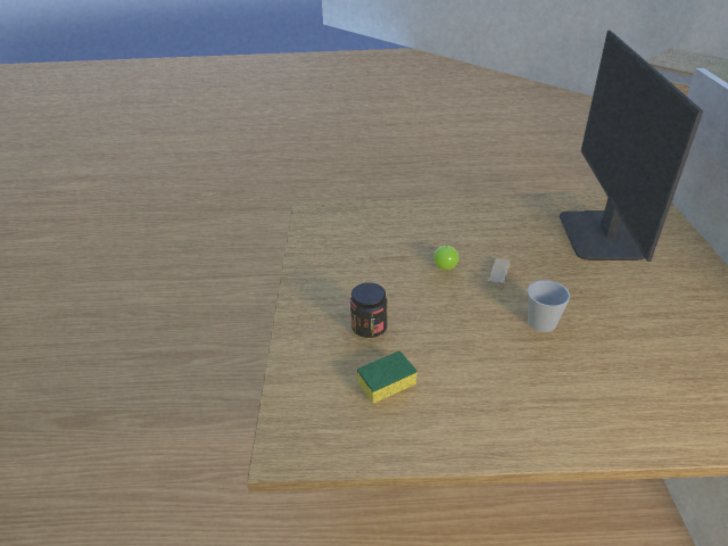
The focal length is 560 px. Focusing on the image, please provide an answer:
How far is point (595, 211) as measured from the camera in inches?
60.13

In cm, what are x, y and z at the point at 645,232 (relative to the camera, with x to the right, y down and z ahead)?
(59.6, -8.5, 117.9)

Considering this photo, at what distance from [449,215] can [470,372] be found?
582 mm

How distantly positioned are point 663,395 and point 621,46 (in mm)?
807

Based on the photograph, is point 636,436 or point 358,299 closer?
point 636,436

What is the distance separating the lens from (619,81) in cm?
131.6

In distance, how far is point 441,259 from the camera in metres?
1.32

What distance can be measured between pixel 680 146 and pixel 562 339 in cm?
43.0

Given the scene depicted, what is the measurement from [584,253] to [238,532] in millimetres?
1214

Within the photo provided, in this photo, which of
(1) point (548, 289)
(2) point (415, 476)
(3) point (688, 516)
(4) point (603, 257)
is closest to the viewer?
(2) point (415, 476)

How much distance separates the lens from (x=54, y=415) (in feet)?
6.35

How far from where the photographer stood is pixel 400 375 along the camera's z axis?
3.413 feet

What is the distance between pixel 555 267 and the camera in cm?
134.8

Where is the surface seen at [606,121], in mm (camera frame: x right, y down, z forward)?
(608, -380, 1394)

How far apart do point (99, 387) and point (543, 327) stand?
1.62 m

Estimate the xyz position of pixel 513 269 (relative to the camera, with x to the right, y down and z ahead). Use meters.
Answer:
(0.362, -0.010, 1.350)

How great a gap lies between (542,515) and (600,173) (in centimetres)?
96.9

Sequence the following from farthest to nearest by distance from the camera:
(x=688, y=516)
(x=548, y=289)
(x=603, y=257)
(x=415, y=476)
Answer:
(x=688, y=516), (x=603, y=257), (x=548, y=289), (x=415, y=476)

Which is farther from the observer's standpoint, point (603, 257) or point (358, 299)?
point (603, 257)

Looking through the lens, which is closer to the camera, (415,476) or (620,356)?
(415,476)

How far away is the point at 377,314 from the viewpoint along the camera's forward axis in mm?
1134

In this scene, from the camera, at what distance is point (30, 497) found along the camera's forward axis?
5.544 ft

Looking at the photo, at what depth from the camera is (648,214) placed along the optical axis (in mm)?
1163
